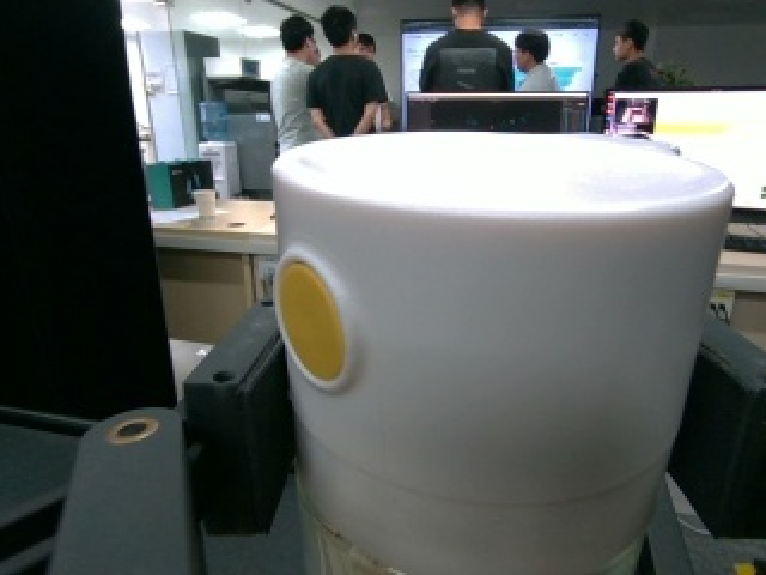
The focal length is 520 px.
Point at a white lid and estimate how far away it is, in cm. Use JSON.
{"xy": [501, 312], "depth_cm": 5.3}
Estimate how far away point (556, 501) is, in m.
0.063
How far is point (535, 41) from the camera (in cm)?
318.7
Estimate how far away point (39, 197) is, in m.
1.094
